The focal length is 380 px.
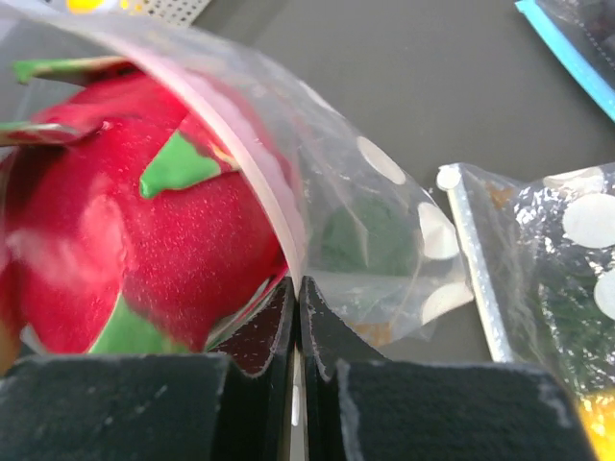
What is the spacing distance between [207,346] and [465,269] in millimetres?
210

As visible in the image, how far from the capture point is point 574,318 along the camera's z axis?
21.0cm

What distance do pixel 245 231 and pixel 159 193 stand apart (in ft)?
0.104

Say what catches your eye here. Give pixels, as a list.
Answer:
- zip-top bag (384,226)

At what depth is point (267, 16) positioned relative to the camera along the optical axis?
42.1 cm

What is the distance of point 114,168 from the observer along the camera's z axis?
0.430 ft

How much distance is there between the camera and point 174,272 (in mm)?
124

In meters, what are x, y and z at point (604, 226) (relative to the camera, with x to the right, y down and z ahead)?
(0.160, -0.004, 0.199)

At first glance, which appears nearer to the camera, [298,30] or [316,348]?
[316,348]

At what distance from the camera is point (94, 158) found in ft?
0.436

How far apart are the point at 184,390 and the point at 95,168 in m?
0.125

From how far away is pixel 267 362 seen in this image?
0.070 metres

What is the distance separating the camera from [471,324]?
286mm

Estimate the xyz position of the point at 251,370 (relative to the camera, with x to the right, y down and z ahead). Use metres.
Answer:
(-0.010, 0.024, 0.066)

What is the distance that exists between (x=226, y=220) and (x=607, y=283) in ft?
0.664

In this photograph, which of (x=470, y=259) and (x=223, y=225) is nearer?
(x=223, y=225)

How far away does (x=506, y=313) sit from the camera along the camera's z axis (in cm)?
25.7
